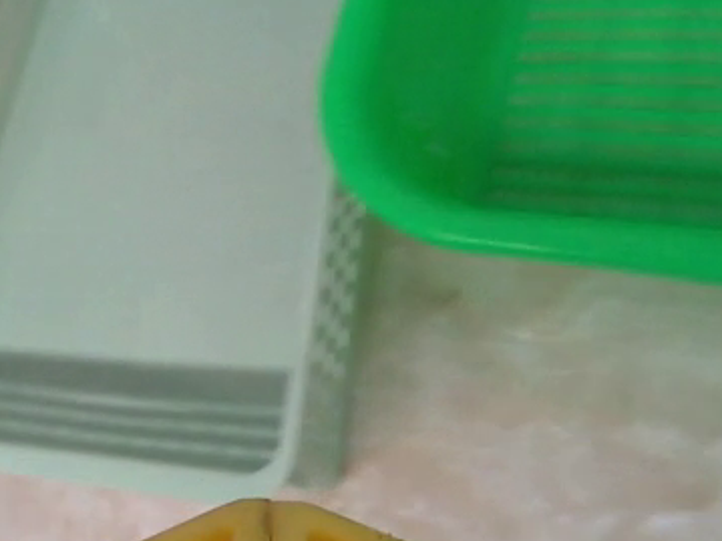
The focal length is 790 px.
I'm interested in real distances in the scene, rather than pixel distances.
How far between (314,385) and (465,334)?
0.084m

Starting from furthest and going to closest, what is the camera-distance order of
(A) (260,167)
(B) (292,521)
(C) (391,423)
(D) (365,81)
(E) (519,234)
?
(A) (260,167) → (C) (391,423) → (D) (365,81) → (E) (519,234) → (B) (292,521)

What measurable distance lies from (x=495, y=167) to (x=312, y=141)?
0.300ft

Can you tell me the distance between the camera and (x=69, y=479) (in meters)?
0.268

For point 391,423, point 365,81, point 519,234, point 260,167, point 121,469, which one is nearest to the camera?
point 519,234

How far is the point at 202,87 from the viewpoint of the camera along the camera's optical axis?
1.396ft

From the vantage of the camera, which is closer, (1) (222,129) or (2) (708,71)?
(2) (708,71)

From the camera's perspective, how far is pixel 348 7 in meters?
0.293

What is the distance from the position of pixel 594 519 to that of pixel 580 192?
13.1 centimetres

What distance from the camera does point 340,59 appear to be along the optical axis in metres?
0.285

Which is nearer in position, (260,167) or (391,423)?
(391,423)

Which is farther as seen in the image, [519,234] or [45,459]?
[45,459]

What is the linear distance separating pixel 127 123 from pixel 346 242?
0.179 m

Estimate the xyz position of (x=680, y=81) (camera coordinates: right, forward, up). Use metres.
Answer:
(0.135, 0.351, 0.081)

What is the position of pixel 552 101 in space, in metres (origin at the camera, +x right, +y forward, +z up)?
(0.085, 0.363, 0.076)

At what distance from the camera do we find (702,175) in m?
0.333

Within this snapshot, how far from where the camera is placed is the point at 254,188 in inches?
15.40

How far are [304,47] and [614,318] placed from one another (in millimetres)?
209

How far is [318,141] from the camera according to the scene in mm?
391

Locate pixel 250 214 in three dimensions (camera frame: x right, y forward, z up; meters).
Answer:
(-0.055, 0.386, 0.028)

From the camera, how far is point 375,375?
0.341 meters

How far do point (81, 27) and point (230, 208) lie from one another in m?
0.180

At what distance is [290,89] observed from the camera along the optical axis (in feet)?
1.338
